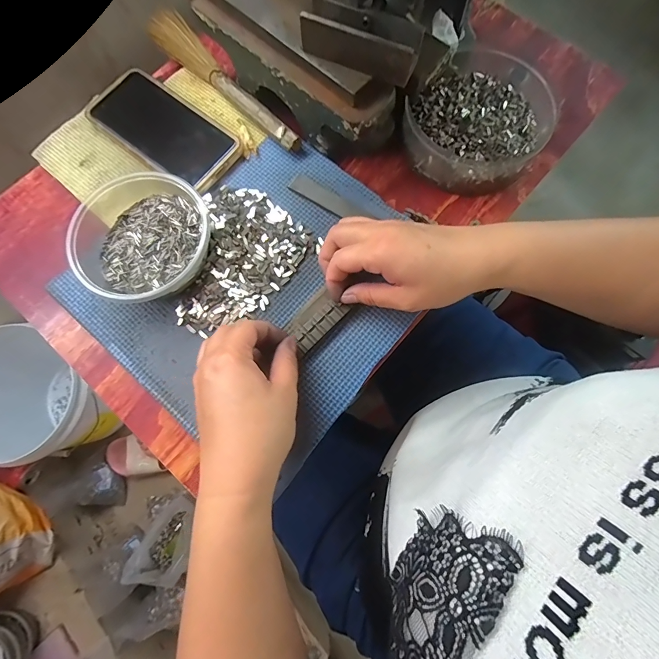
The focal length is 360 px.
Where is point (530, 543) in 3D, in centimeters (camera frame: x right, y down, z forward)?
(9.4, 10.0, 16.9)

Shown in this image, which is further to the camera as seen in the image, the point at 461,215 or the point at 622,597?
the point at 461,215

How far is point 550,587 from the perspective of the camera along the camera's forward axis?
15.5cm

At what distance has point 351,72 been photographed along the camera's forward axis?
0.29 meters

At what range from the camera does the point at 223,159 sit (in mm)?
354

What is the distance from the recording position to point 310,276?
33.3 cm

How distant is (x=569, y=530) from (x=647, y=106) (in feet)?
5.85

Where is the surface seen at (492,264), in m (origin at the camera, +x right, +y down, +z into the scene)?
(0.115, -0.046, 0.256)

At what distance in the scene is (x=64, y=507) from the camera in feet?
2.69

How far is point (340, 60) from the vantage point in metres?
0.29

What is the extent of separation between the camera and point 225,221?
0.33m

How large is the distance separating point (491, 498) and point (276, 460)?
12.4 centimetres

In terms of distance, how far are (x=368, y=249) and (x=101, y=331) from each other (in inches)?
9.71

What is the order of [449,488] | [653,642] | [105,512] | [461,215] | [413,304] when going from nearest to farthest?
[653,642]
[449,488]
[413,304]
[461,215]
[105,512]

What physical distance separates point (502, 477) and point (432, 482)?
0.257 ft

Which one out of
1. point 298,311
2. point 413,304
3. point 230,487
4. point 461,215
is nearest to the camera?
point 230,487

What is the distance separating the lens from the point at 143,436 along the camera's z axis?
31.1 cm

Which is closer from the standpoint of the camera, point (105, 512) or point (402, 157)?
point (402, 157)

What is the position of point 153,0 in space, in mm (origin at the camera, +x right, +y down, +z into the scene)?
(-228, -426, 468)

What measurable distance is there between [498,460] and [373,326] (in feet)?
0.48

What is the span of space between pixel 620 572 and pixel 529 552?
0.109ft

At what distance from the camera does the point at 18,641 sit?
650 mm

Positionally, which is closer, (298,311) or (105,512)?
(298,311)
